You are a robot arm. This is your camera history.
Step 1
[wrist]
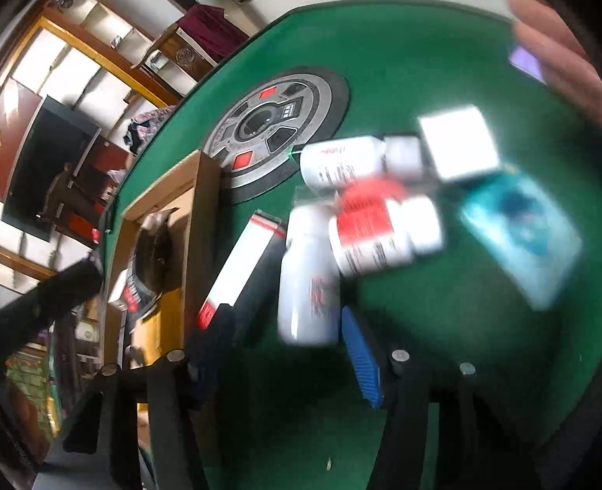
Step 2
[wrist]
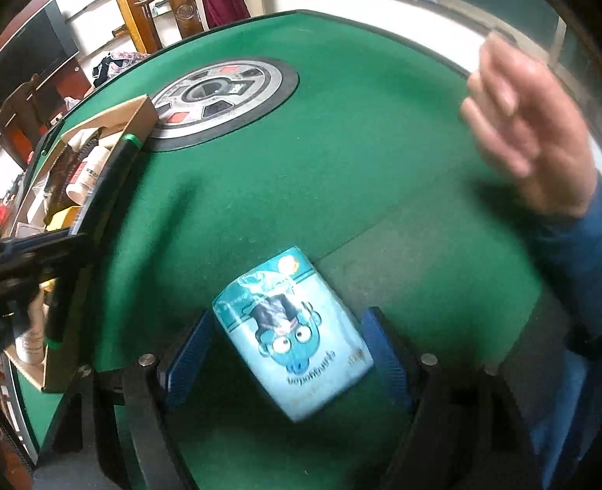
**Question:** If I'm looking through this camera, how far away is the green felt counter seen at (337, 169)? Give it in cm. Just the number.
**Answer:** 16.7

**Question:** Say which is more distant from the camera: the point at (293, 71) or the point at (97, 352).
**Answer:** point at (293, 71)

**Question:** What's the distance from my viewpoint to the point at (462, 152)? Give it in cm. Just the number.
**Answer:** 17.6

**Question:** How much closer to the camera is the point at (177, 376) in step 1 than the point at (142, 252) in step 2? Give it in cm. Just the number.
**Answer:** 8.3

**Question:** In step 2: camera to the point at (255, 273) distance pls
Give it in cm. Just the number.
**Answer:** 11.4

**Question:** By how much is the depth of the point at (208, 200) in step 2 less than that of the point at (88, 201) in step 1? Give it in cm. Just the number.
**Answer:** 58.6

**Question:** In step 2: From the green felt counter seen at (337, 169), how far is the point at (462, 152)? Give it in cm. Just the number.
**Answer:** 13.1

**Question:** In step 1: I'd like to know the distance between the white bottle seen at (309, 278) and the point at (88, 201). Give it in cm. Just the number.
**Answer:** 116.9

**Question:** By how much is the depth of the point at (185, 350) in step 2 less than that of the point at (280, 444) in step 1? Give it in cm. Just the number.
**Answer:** 4.1

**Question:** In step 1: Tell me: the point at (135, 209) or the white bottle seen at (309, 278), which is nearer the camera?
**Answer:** white bottle seen at (309, 278)

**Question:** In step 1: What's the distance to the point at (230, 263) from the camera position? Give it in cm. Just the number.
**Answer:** 15.4

